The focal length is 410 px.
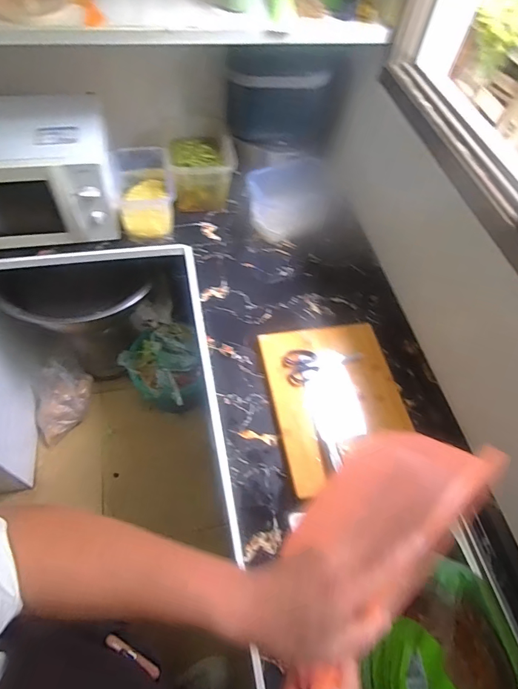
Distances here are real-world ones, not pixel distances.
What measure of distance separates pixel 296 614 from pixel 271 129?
3.889 feet

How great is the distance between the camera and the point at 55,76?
100.4cm

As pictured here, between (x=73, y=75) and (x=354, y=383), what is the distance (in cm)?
104.3

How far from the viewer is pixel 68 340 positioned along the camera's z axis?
1.564m

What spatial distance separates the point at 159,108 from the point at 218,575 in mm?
1232

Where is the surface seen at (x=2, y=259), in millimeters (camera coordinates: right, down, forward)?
(-673, -224, 1047)

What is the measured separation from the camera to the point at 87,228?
3.339ft

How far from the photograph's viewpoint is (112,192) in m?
1.025

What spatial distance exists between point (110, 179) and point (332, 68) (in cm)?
61.5

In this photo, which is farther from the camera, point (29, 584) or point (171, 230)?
point (171, 230)

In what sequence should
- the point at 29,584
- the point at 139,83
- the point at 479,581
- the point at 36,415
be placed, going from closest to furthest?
the point at 29,584 < the point at 479,581 < the point at 139,83 < the point at 36,415

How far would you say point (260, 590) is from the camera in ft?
1.030

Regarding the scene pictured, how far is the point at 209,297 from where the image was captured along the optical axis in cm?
103.5

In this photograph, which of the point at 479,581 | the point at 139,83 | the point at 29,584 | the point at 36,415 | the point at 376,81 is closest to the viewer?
the point at 29,584

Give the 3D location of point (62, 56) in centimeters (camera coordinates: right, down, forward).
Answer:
(-48.8, -71.5, 98.6)

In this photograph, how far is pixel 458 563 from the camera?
2.286 ft

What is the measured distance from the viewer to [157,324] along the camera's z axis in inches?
59.62

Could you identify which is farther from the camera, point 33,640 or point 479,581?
point 479,581

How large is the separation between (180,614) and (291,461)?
49.3 cm

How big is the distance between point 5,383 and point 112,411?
1.295 feet

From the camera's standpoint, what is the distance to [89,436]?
1.540m

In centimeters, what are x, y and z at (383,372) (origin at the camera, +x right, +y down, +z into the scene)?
(27.6, 6.2, 91.5)

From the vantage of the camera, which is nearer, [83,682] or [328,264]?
[83,682]
